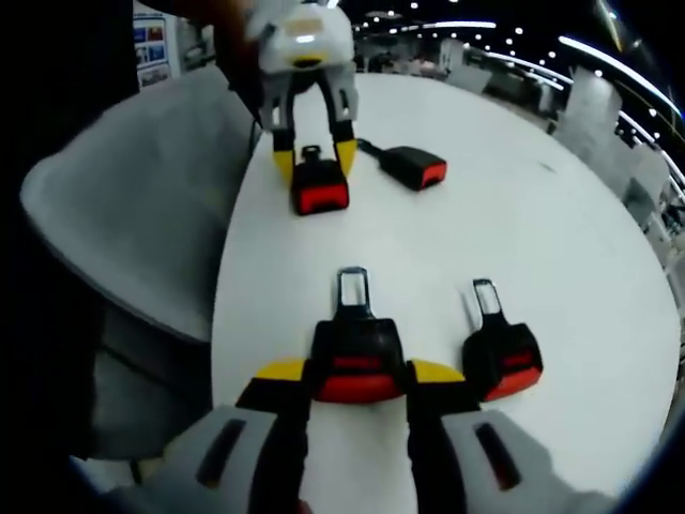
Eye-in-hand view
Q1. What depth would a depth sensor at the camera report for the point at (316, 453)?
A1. Around 9.3 cm

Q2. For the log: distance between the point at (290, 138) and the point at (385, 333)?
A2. Around 19.7 cm

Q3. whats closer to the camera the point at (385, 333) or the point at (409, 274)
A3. The point at (385, 333)

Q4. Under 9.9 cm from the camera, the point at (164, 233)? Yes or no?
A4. No

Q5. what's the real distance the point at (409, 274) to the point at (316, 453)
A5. Around 14.0 cm

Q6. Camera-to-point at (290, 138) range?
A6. Around 19.7 cm

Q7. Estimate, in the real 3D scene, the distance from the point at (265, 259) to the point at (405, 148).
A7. Around 20.9 cm

